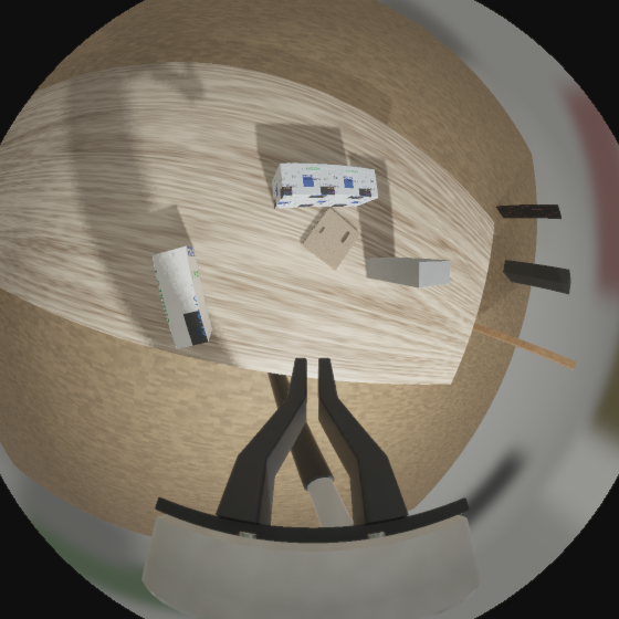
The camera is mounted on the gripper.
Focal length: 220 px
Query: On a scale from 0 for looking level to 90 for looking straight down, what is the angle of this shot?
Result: approximately 68°
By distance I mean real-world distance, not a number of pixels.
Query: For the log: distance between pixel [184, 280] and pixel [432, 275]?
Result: approximately 0.329 m
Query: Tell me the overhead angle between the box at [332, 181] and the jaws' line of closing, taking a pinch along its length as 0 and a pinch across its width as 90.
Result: approximately 5°
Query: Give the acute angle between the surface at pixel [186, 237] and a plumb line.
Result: approximately 90°
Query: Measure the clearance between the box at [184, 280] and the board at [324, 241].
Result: approximately 0.164 m
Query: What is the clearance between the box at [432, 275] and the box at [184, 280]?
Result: approximately 0.276 m
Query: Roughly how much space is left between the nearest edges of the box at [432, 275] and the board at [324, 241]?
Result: approximately 0.038 m
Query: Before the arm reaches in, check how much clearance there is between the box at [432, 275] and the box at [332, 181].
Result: approximately 0.094 m
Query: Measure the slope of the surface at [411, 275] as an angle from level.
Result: approximately 90°
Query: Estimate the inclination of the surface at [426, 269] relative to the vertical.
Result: approximately 90°
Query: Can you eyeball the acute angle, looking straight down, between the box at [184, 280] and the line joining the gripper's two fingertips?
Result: approximately 82°
